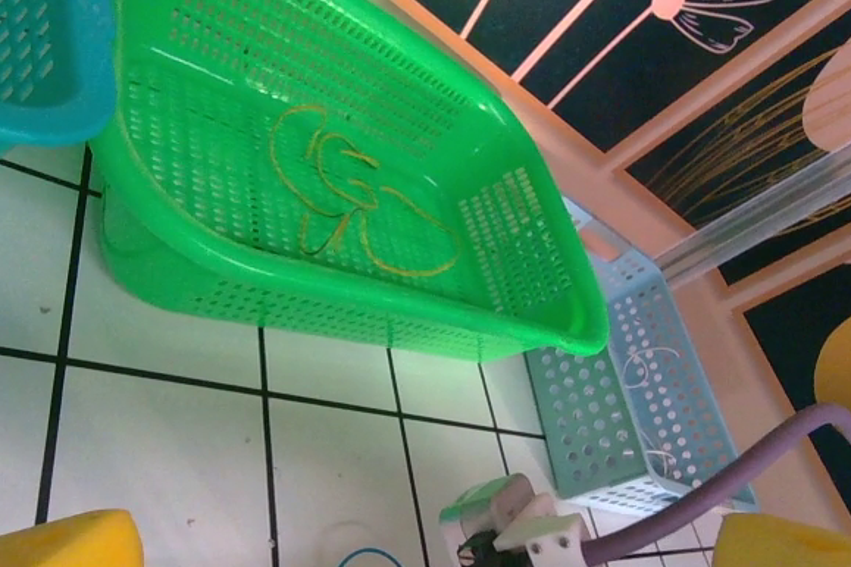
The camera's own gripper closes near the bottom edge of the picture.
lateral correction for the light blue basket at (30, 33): left
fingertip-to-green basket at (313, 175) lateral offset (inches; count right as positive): -3
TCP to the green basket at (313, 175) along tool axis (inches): 14
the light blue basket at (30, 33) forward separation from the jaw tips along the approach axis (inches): 7
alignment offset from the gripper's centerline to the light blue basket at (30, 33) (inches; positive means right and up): (-6, 3)
